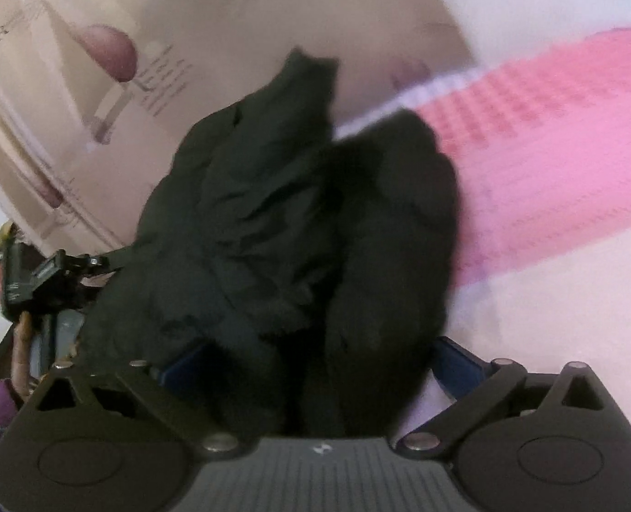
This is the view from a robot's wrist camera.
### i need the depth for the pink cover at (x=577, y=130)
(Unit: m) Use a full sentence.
The camera is separated from the pink cover at (x=577, y=130) by 0.199 m.

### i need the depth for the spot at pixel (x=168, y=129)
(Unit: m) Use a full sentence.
The camera is separated from the spot at pixel (x=168, y=129) by 0.545 m.

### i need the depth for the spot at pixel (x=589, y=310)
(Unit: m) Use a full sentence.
The camera is separated from the spot at pixel (x=589, y=310) by 0.122 m.

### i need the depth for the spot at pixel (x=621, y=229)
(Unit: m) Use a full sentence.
The camera is separated from the spot at pixel (x=621, y=229) by 0.131 m.

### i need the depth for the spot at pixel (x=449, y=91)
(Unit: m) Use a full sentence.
The camera is separated from the spot at pixel (x=449, y=91) by 0.380 m.

